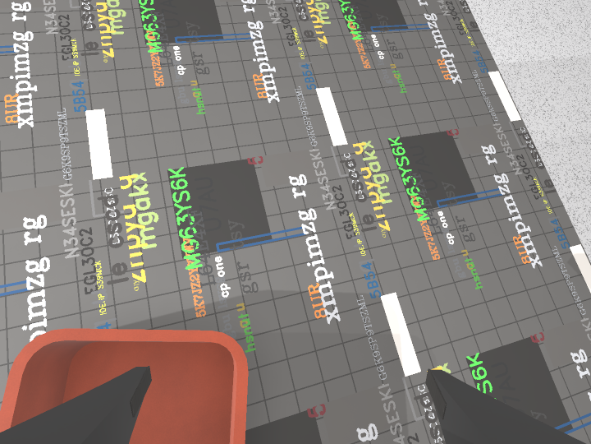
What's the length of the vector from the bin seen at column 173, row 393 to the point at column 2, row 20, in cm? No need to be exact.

40 cm

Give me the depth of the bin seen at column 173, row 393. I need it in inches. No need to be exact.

Close to 11 in.

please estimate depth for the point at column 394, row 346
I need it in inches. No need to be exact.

Around 13 in.

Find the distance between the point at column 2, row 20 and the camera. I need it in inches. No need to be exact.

It's roughly 14 in from the lens.

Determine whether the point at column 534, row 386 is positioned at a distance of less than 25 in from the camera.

Yep.

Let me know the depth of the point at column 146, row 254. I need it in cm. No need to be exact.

The point at column 146, row 254 sits about 32 cm away.

